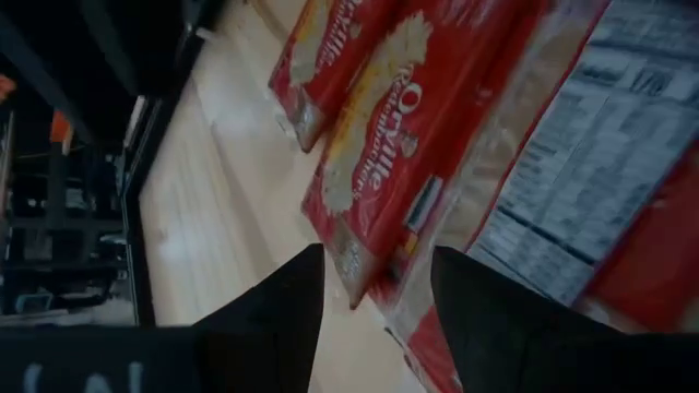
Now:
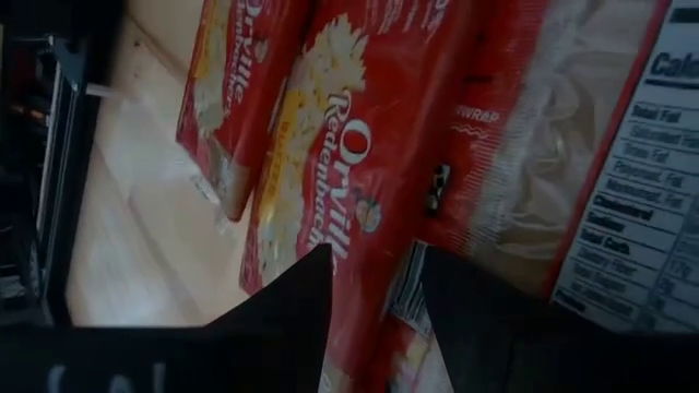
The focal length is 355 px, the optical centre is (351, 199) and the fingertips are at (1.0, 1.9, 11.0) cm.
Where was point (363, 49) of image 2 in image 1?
[428, 36]
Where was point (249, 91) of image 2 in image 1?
[339, 58]
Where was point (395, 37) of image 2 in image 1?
[451, 30]
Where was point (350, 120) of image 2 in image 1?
[409, 84]
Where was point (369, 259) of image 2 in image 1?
[403, 176]
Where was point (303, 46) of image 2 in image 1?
[386, 31]
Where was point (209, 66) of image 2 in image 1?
[309, 33]
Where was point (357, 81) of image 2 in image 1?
[420, 57]
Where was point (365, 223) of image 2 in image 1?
[406, 151]
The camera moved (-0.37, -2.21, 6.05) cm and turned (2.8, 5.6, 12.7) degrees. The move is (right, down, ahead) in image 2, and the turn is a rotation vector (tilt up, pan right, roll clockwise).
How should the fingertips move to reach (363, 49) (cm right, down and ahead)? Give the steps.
Match in image 1: (428, 36)
Lens distortion: small
With the camera's turn undone = (428, 36) rotated by (-2.8, -5.6, -12.7) degrees = (357, 49)
Disparity in x = 357 − 363 = -6 px, too small to triangulate
Depth by eye ≈ 11.3 cm
Right of the camera = (x − centre x) × depth ÷ focal length = (363 − 351) × 11.3 ÷ 355 = 0.4 cm
Down from the camera = (y − centre y) × depth ÷ focal length = (49 − 199) × 11.3 ÷ 355 = -4.8 cm
Offset = (right, down, depth) − fingertips = (0.4, -4.8, 11.3) − (1.0, 1.9, 11.0) = (-0.6, -6.7, 0.3) cm
Would the fingertips close on that exact spot? no
